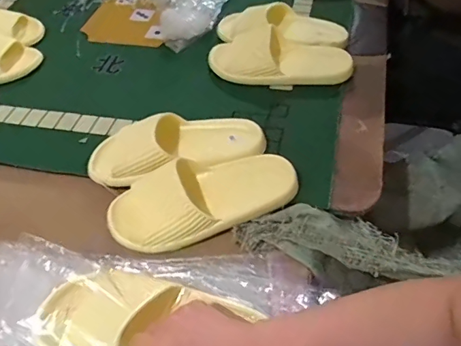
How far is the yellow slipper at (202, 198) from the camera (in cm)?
60.3
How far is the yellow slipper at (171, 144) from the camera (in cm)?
66.7
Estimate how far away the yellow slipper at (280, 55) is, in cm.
79.7
